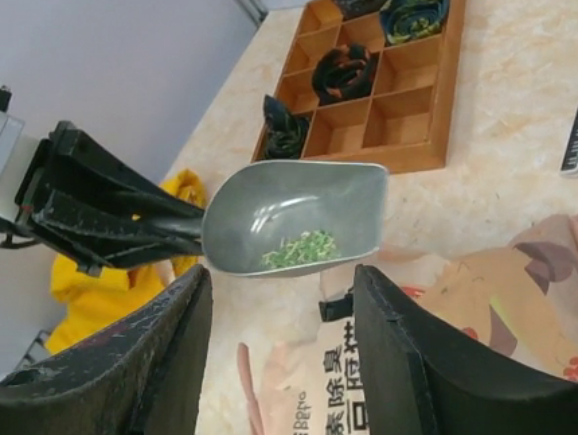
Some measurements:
> camera to the spot at pixel (90, 132) distance pls
88.7 cm
> How much farther from the viewer is the spot at pixel (153, 37) than the spot at pixel (383, 360)?
83.7 cm
> How far back from the lens is the spot at pixel (409, 326)?
9.8 cm
> nearer the camera? the spot at pixel (241, 255) or the spot at pixel (282, 334)
the spot at pixel (241, 255)
> Let me know the depth of the spot at pixel (455, 163).
59.5 cm
> Please estimate how far the spot at pixel (153, 37) lies from the spot at pixel (90, 132).
20.9 cm
